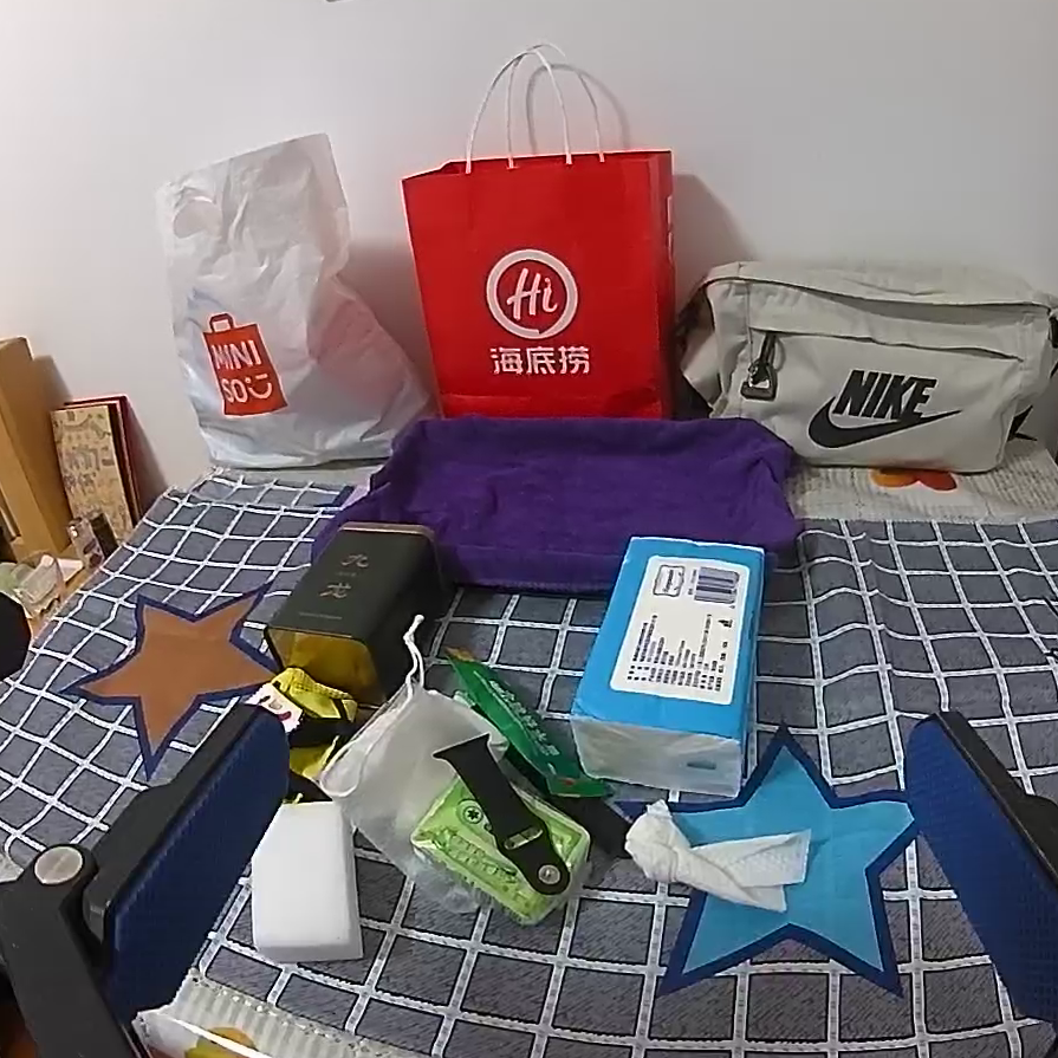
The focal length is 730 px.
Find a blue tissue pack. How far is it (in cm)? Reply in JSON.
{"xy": [664, 700], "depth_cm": 36.3}
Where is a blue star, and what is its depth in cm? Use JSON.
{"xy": [835, 913], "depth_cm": 29.8}
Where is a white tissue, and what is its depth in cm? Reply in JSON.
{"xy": [750, 870], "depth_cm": 32.1}
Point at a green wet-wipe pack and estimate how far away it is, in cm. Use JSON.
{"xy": [487, 694], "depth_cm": 39.9}
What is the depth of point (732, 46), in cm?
59.9
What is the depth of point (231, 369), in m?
0.63
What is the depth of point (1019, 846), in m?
0.07
